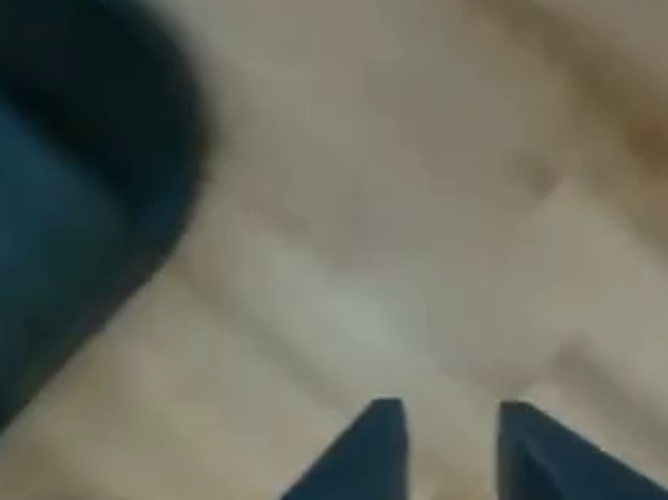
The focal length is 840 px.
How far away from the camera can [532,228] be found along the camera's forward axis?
33.4cm

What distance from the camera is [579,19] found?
12.89 inches

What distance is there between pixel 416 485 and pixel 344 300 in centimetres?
8.3

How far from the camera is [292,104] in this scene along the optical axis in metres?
0.341

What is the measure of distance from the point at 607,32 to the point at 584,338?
0.398 feet

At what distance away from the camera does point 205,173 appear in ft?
1.135

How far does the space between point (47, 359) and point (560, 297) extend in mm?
206

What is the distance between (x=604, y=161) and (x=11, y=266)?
0.754 ft

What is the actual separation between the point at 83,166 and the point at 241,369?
0.101 meters

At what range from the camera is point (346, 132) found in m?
0.339

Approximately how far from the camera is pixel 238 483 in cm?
35.2

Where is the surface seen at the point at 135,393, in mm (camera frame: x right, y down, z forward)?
(-82, 60, 354)

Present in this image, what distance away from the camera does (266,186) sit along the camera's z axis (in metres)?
0.344

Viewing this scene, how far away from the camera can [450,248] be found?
0.338 metres

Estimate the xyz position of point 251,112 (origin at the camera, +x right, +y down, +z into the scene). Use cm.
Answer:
(-3.2, -5.4, 34.3)

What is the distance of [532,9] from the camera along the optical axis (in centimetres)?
32.9

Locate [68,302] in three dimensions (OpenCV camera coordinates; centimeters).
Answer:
(-10.0, 2.0, 32.6)

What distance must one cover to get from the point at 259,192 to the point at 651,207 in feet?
0.514
